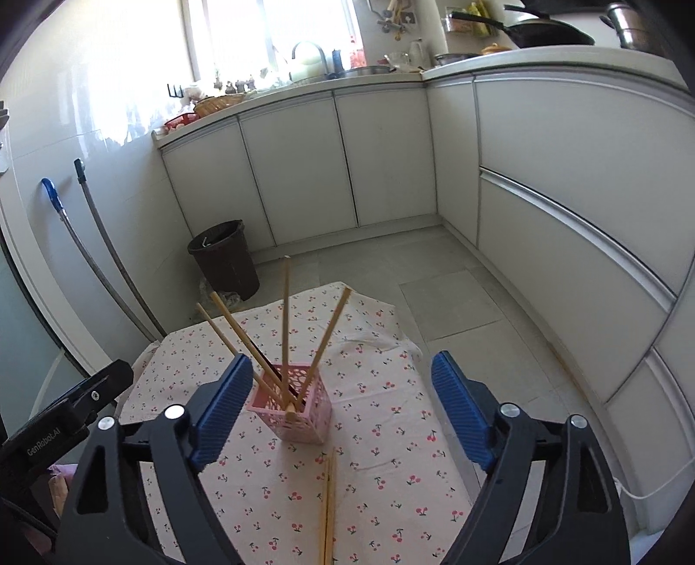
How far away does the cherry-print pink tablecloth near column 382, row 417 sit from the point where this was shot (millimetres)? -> Around 344 millimetres.
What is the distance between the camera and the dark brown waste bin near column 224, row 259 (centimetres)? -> About 95.7 centimetres from the camera.
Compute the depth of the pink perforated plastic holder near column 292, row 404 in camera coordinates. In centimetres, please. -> Approximately 28.3 centimetres.
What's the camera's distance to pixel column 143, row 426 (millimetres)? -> Depth: 66 millimetres.
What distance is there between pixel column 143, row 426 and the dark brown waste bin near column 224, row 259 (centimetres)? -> ~98.3 centimetres
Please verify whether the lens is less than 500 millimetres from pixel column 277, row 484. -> Yes.
